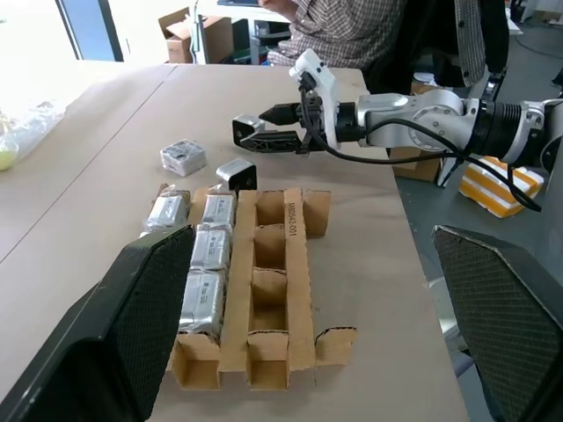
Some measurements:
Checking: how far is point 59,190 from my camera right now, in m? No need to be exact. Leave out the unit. 0.40
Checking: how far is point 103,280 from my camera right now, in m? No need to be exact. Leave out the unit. 0.07
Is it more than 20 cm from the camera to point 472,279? No
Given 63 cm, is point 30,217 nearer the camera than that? Yes
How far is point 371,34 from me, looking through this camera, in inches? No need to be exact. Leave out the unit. 37
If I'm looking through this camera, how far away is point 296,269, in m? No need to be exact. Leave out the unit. 0.26
